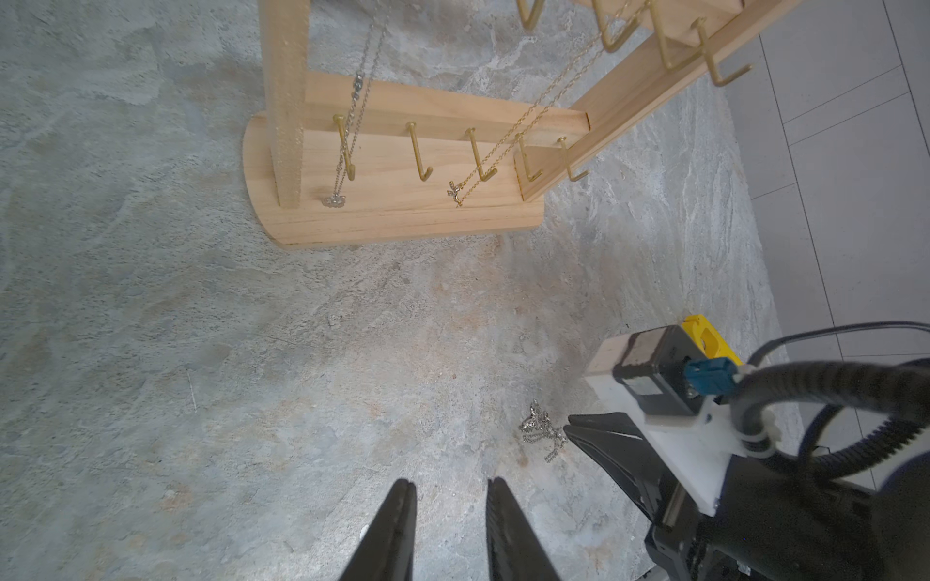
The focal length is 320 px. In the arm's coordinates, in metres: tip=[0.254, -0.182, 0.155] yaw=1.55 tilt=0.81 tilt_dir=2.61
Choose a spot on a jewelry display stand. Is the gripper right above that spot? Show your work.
Jewelry display stand: at (424, 128)
Where the gripper would land: (355, 427)
Gap right in the picture ≈ 0.014 m
Gap up in the picture ≈ 0.161 m
Picture right, in the arm's axes = (cos(yaw), sin(yaw)) = (cos(1.55), sin(1.55)) = (0.021, 1.000)
Picture up, in the arm's axes = (-sin(yaw), cos(yaw)) = (-1.000, 0.021)
Move = gap right × picture right + gap up × picture up = 0.014 × (0.021, 1.000) + 0.161 × (-1.000, 0.021) = (-0.161, 0.017) m
Target = tip + move = (0.254, -0.182) + (-0.161, 0.017) = (0.093, -0.165) m
Length of the move = √((-0.161)² + 0.017²) = 0.162 m
Lined up (within 0.02 m)? 0.162 ≥ 0.02, so no
